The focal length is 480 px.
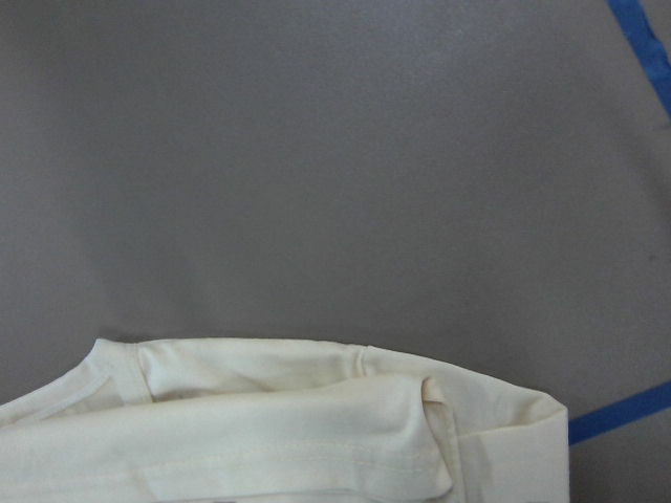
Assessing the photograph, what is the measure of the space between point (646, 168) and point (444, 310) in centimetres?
9.8

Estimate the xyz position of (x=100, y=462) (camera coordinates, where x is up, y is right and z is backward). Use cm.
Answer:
(-10.8, -12.0, -24.5)

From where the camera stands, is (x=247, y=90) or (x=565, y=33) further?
(x=247, y=90)

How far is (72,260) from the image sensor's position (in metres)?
0.25

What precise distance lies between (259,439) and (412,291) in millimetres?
95

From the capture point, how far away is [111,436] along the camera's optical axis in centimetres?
24.2

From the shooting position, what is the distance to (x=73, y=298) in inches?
9.82

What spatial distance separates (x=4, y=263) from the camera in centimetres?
25.7

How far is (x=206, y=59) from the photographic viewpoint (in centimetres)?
22.7

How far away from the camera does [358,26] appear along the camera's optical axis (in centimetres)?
21.1

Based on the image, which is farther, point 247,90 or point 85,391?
point 85,391

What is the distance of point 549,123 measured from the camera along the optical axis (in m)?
0.20

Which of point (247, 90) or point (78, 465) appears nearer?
point (247, 90)

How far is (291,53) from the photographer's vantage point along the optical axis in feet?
0.72

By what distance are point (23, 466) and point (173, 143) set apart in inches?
7.56

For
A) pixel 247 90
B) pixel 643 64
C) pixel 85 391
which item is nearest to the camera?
pixel 643 64

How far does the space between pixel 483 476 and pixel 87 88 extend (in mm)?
261

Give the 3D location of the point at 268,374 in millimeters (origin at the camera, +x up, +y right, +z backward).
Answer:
(-56, -31, -219)

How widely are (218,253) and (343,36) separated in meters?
0.11

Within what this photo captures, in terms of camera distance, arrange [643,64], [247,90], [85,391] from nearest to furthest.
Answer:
[643,64] → [247,90] → [85,391]

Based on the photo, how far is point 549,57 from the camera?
0.20m

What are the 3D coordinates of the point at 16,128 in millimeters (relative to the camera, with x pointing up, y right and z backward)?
(63, -167, -251)

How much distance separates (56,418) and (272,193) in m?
0.17
